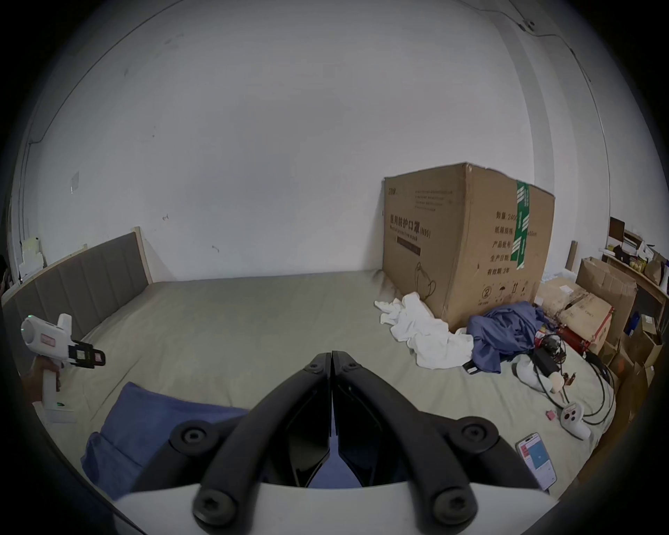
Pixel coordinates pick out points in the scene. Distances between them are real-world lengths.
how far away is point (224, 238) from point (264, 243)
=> about 24.3 cm
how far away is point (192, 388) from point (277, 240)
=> about 84.5 cm
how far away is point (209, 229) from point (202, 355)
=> about 78.7 cm
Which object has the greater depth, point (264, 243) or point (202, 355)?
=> point (264, 243)
